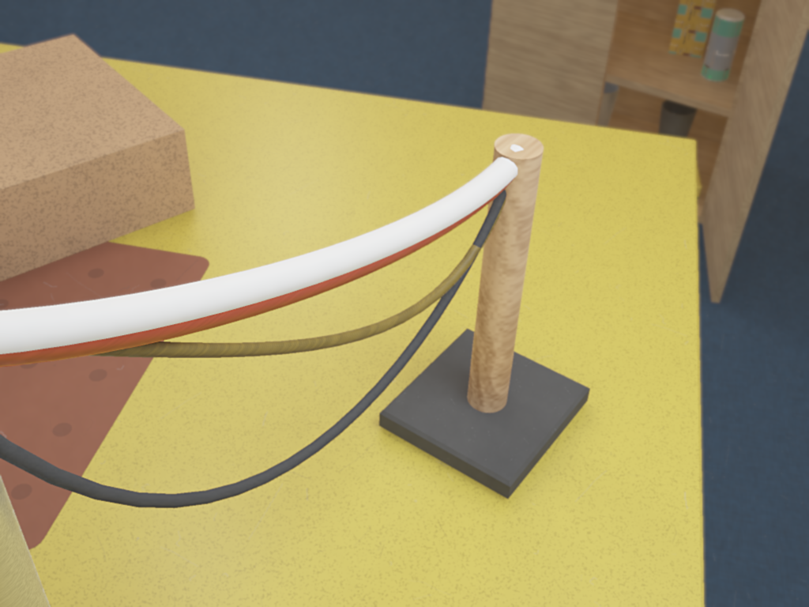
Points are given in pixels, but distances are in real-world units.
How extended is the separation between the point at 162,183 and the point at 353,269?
386 millimetres

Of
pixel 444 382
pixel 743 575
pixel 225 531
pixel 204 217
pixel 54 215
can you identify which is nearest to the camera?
pixel 225 531

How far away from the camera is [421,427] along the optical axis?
55.1cm

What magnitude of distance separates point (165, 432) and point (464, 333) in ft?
0.645

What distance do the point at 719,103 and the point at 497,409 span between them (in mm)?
1444

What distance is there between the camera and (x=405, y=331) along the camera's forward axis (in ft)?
2.089

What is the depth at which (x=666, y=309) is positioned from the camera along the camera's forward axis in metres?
0.663

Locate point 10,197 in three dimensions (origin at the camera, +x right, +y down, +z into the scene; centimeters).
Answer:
(-26.4, -7.1, 63.3)

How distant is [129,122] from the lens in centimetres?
69.4

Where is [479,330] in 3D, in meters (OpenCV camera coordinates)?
(0.042, 0.015, 0.527)

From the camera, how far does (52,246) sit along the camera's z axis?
0.673 metres

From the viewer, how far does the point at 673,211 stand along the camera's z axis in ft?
2.481

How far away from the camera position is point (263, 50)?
252.3 cm

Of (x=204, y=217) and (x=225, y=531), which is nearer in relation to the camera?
(x=225, y=531)

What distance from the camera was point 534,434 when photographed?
55.0 centimetres

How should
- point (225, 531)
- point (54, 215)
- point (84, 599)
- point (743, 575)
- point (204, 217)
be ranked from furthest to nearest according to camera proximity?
point (743, 575)
point (204, 217)
point (54, 215)
point (225, 531)
point (84, 599)

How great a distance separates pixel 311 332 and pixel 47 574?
0.226 metres

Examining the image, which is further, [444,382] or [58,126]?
[58,126]

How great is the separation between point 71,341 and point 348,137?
598 mm

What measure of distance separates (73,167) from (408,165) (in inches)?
10.76

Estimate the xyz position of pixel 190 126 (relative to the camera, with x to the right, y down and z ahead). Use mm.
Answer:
(-189, -156, 833)

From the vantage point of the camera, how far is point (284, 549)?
1.646 ft

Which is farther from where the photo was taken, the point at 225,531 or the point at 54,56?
the point at 54,56
